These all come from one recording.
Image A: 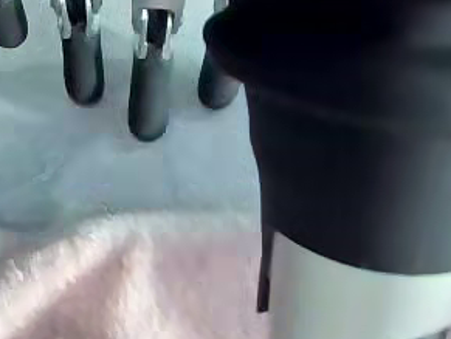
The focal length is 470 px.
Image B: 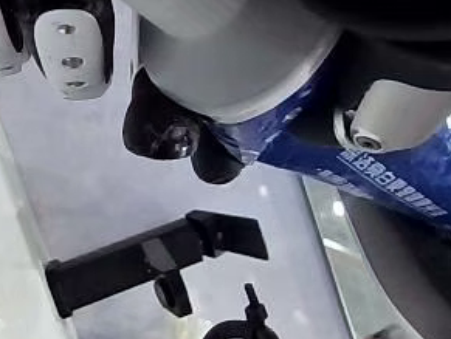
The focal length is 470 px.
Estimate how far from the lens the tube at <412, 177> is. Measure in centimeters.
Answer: I'd say 14.2 centimeters.
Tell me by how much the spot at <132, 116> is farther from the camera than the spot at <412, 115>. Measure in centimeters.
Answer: It's 2.2 centimeters deeper.
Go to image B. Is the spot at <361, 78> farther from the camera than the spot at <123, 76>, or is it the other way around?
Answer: The spot at <123, 76>, I'd say.
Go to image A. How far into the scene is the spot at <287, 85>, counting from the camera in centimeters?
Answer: That's 5.4 centimeters.
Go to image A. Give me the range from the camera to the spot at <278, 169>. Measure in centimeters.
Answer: The depth is 6.4 centimeters.
